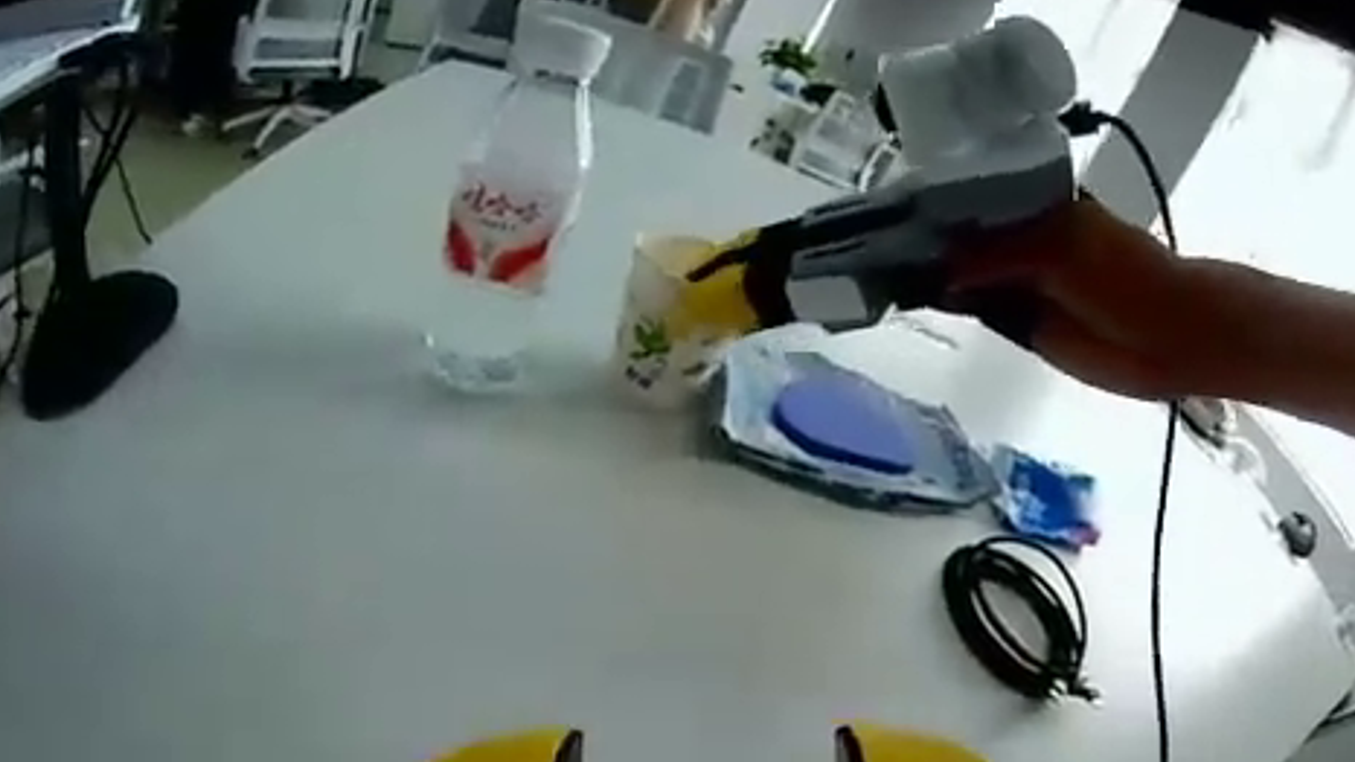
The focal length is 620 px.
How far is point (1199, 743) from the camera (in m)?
0.312
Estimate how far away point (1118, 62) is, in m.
2.395
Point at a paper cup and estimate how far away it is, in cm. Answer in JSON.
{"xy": [664, 350], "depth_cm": 30.0}
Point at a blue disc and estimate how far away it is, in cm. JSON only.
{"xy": [830, 417], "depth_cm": 38.0}
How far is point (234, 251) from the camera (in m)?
0.273
